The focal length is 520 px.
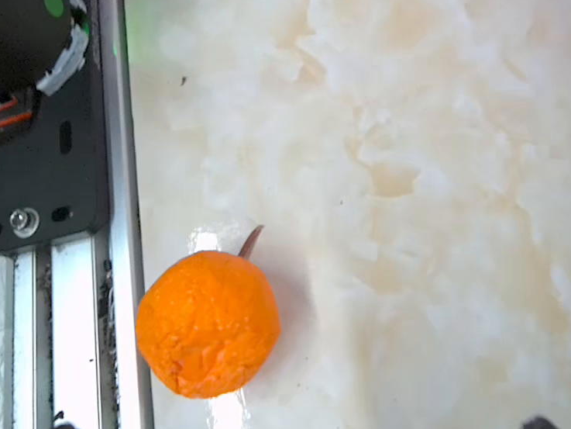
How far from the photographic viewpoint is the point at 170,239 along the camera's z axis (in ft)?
0.781

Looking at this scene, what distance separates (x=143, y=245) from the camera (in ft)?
0.788

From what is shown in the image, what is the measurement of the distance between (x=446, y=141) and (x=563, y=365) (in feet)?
0.296

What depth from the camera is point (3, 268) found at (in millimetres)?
248

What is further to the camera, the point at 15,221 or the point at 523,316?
the point at 15,221

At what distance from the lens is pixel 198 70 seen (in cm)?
25.3

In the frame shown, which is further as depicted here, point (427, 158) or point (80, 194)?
point (80, 194)

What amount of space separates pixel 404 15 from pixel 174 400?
7.36 inches

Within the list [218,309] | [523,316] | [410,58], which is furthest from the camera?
[410,58]

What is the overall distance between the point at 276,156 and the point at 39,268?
12.2cm

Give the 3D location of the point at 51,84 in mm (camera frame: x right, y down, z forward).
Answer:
(-113, -59, 249)

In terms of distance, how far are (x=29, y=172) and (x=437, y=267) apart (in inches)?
7.46

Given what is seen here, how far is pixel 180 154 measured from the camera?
0.805 feet

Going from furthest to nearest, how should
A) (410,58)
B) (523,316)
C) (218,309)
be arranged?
(410,58) > (523,316) > (218,309)

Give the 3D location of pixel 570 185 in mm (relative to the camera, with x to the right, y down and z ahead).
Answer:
(114, -11, 206)

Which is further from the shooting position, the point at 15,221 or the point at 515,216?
the point at 15,221

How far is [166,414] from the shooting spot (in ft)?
0.733

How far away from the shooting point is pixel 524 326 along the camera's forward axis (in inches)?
7.88

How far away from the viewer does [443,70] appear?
22.6 centimetres

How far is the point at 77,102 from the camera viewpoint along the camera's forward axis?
0.251 m

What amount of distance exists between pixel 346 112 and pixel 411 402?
0.373 feet

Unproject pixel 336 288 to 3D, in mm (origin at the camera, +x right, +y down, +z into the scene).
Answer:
(21, 27, 218)

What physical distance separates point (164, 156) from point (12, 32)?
0.268 feet
